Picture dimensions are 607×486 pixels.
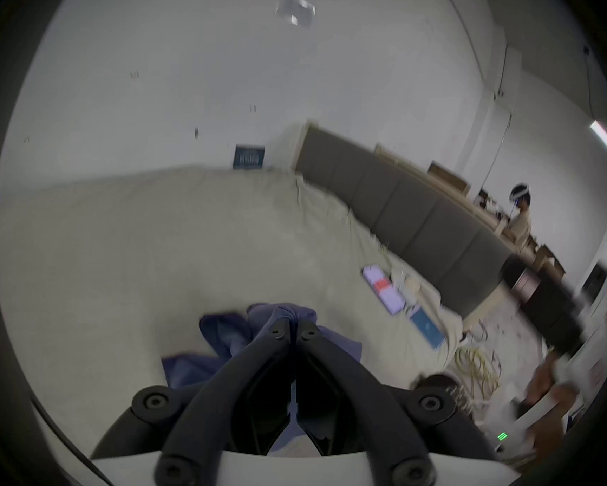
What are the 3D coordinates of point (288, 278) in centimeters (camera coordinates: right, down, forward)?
(-3.6, 8.8, 48.7)

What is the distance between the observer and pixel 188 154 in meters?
0.817

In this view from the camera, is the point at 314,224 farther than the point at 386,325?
Yes

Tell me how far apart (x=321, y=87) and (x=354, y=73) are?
28.8 centimetres

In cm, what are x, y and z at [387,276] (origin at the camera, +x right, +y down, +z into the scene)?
(27.2, 11.0, 60.1)

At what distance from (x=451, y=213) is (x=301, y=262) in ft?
1.608

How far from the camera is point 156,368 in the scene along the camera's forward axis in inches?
8.95

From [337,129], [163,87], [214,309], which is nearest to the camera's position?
[214,309]

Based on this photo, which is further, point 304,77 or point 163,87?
point 304,77

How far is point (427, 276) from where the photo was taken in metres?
0.590

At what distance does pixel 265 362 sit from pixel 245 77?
1.089 meters

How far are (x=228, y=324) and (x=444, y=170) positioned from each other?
10.922 ft

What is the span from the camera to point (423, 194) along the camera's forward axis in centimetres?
57.6

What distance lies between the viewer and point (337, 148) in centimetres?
84.3

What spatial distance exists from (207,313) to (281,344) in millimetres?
326

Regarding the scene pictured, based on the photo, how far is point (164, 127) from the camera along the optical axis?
66.1 centimetres

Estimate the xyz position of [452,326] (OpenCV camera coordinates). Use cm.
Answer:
(46.6, 26.6, 47.5)

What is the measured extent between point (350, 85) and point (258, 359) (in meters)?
1.472

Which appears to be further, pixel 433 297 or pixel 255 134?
pixel 255 134

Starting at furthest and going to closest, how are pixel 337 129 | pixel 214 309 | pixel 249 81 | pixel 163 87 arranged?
1. pixel 337 129
2. pixel 249 81
3. pixel 163 87
4. pixel 214 309

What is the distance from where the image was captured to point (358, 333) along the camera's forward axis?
422mm

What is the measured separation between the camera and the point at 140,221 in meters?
0.448

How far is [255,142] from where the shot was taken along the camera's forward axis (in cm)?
98.6
